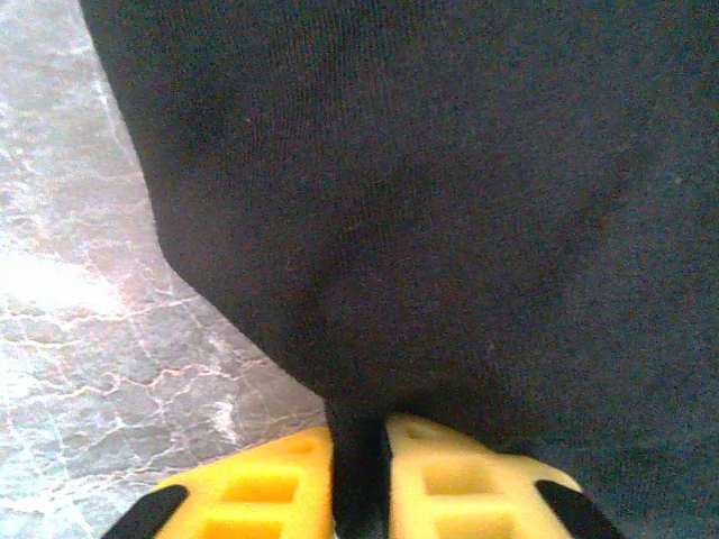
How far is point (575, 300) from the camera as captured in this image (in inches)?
3.49

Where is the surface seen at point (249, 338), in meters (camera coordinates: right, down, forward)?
(-0.021, 0.013, 0.087)

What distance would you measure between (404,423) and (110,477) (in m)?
0.069

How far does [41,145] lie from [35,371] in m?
0.047

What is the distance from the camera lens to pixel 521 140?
0.262 feet

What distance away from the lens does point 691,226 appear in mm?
87

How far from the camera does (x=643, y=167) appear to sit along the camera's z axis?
8.4 centimetres

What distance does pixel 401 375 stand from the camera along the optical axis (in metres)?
0.086

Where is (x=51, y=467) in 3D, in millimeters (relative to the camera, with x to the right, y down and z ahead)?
(-68, 44, 99)

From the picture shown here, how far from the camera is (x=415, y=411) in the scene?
9.0 cm

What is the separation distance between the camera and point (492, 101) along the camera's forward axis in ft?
0.256

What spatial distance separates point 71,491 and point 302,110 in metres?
0.099

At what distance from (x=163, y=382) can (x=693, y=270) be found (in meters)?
0.112

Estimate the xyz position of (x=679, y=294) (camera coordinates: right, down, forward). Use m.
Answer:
(0.067, 0.005, 0.090)

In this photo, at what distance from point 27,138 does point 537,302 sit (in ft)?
0.329

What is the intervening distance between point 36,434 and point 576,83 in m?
0.131

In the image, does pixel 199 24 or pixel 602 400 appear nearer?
pixel 199 24

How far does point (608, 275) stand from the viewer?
8.9 centimetres

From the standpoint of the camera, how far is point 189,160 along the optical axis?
77mm

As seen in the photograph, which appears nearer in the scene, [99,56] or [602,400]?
[99,56]
